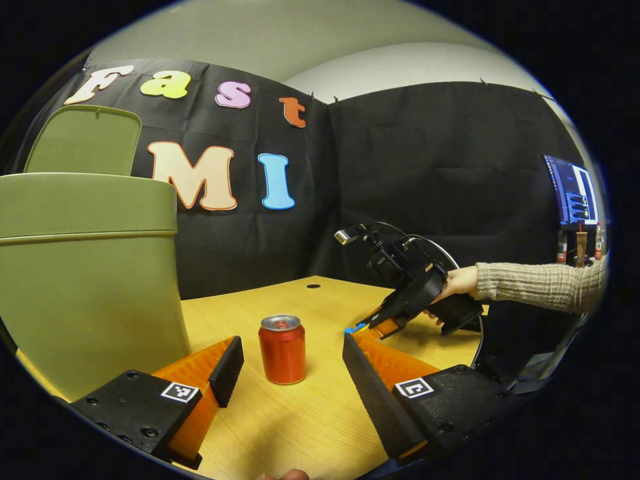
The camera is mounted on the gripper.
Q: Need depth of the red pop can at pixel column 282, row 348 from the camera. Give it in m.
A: 0.21 m
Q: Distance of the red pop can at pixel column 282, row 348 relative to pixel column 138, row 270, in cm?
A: 18 cm
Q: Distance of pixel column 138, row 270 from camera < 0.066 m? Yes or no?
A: no
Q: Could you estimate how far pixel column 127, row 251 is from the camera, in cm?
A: 9 cm
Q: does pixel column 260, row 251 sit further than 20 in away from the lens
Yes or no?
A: yes
